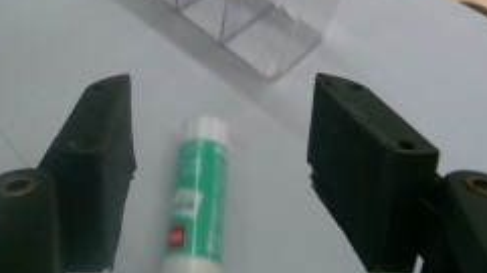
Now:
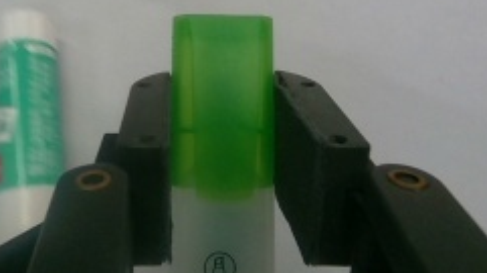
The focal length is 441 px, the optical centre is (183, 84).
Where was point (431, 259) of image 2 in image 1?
on the gripper
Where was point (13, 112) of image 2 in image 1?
[199, 196]
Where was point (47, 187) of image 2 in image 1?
[214, 264]
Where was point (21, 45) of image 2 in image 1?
[209, 145]
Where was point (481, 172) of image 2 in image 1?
out of view
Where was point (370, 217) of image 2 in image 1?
on the gripper
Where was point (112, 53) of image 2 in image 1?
[262, 170]
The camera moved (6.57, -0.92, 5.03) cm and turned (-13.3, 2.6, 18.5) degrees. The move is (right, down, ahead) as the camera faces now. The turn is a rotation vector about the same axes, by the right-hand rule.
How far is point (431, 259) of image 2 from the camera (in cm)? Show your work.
In image 1: it moves with the camera, so can't triangulate
Depth ~ 5.3 cm
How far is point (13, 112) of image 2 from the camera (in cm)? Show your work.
In image 1: (199, 196)
Lens distortion: small
Without the rotation = (199, 196) rotated by (13.3, -2.6, -18.5) degrees = (197, 86)
Parallax in x = 197 - 13 = 184 px
Pixels from centre = 197 - 183 = 14 px
Depth = (focal length * move right - pixels from centre * move ahead) / parallax = (441 * 6.57 - 14 * 5.03) / 184 = (2897.37 - 70.42) / 184 = 2826.95 / 184 = 15.4 cm
